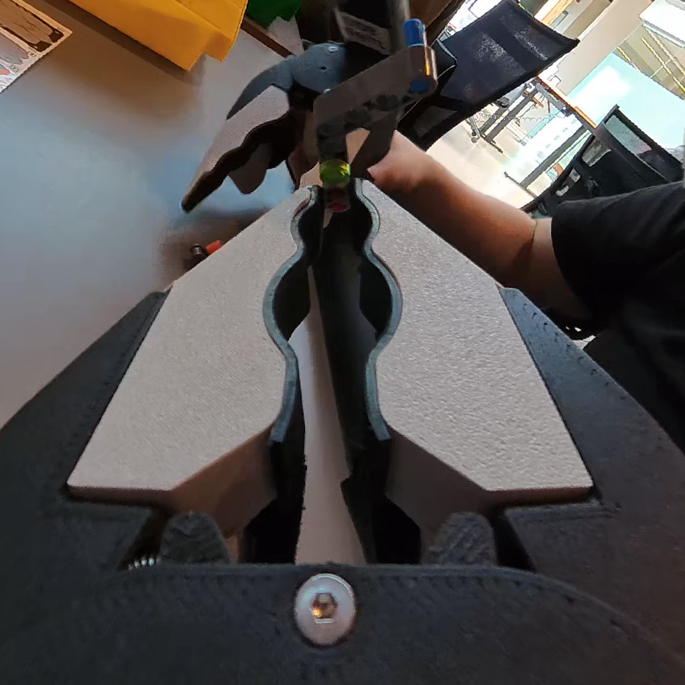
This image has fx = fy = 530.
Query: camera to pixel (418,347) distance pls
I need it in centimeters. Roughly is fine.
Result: Close to 9 centimeters.
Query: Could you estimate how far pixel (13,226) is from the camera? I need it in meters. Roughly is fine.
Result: It's about 0.24 meters away.
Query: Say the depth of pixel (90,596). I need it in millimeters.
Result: Approximately 57 millimeters.
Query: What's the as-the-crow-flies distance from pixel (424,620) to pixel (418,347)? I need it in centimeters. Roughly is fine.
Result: About 4 centimeters, straight-line.
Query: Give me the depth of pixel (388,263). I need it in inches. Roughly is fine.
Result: 4 inches or so.
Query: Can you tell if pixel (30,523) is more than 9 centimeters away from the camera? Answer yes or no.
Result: No.
